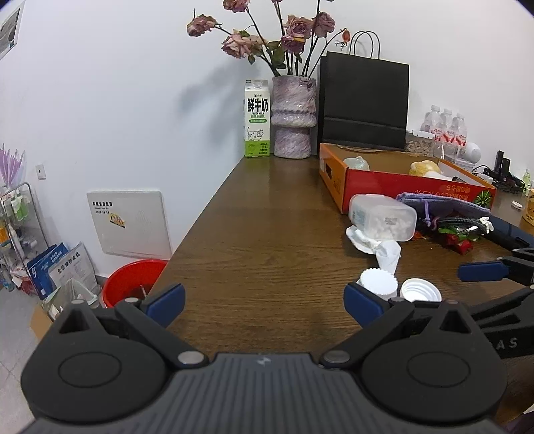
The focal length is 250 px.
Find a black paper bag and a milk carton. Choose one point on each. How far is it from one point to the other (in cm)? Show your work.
Black paper bag: at (362, 92), depth ≈ 59.6 cm
Milk carton: at (256, 89), depth ≈ 63.9 cm
Difference across the image ≈ 29.9 cm
Depth difference = 63.9 − 59.6 = 4.3 cm
Total distance = √(difference across the image² + depth difference²) = √(29.9² + 4.3²) = 30.2 cm
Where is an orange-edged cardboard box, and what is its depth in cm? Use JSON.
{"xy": [388, 178], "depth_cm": 32.7}
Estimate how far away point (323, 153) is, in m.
0.482
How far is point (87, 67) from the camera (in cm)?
69.3
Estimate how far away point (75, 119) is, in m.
0.800
